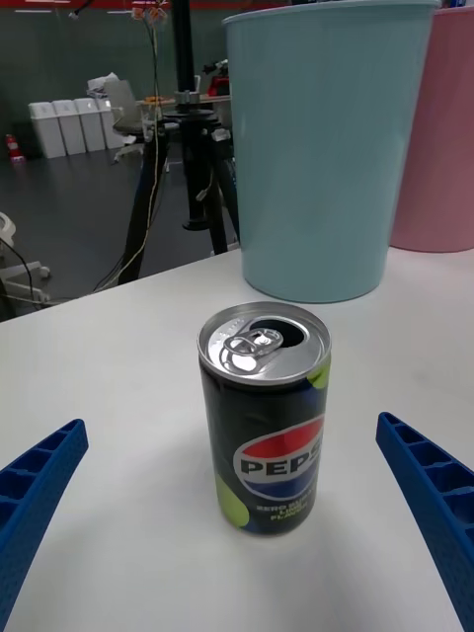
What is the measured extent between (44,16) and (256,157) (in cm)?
688.9

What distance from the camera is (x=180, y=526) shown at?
190 millimetres

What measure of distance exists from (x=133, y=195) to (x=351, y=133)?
12.477ft

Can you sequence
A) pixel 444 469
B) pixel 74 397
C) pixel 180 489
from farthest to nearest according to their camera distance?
pixel 74 397 > pixel 180 489 > pixel 444 469

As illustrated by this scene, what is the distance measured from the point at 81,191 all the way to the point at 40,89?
2.684 m

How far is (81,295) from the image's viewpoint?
2119 millimetres

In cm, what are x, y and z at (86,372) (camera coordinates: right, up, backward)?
(-11.4, -4.2, -29.6)

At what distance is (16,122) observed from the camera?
5.444m

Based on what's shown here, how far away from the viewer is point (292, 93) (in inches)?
10.54

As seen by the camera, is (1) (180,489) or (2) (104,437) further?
(2) (104,437)

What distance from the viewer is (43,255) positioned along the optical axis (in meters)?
2.646

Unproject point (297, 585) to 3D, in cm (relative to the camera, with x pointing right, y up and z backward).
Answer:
(2.7, -11.4, -16.4)

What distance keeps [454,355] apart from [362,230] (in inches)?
4.79

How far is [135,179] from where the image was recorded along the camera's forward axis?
4.307 m

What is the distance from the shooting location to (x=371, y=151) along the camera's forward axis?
287 mm

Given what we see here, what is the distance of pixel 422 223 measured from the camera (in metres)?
0.426

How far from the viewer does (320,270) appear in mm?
341

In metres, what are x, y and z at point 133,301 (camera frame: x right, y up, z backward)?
(-0.100, 0.016, -0.383)

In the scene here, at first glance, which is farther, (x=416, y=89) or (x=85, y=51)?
(x=85, y=51)

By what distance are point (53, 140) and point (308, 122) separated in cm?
625.6

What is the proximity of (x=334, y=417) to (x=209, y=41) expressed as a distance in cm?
754.7

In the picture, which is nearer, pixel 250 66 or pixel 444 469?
pixel 444 469

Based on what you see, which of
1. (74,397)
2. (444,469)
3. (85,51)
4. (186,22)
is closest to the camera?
(444,469)
